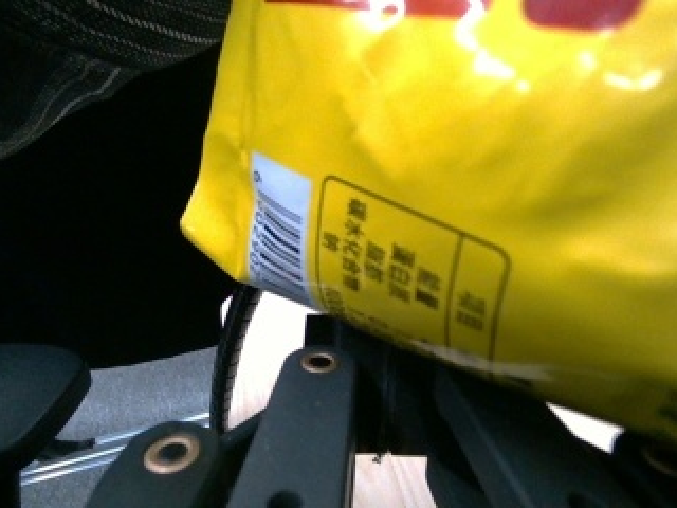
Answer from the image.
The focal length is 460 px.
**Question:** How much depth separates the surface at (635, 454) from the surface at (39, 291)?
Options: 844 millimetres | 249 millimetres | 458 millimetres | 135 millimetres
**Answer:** 844 millimetres

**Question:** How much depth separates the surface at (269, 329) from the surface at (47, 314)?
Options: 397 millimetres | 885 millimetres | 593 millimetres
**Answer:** 593 millimetres

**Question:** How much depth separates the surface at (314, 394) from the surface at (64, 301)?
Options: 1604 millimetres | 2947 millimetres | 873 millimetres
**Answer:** 873 millimetres

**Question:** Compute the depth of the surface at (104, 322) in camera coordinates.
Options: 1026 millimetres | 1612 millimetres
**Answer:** 1026 millimetres

